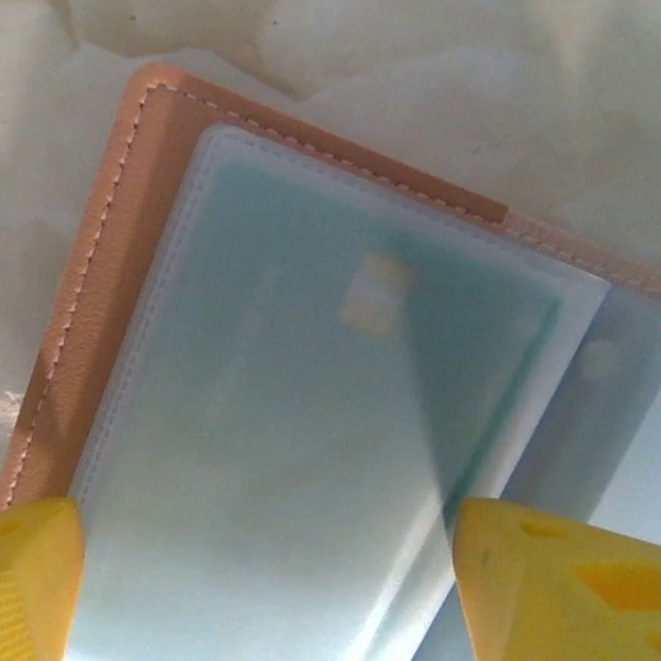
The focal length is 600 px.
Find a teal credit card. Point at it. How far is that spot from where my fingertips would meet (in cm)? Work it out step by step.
Where the fingertips would meet: at (270, 528), depth ≈ 9.3 cm
Teal credit card: at (345, 357), depth ≈ 8.9 cm
Ahead = object depth - fingertip depth = 8.9 - 9.3 = -0.4 cm
Right of the fingertips ≈ 1.1 cm
Down from the fingertips ≈ -2.7 cm
Total distance = sqrt(ahead^2 + right^2 + down^2) = sqrt((-0.4)^2 + 1.1^2 + (-2.7)^2) = 2.9 cm
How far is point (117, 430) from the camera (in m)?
0.093
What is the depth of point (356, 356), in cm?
8.9
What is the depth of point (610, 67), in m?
0.087
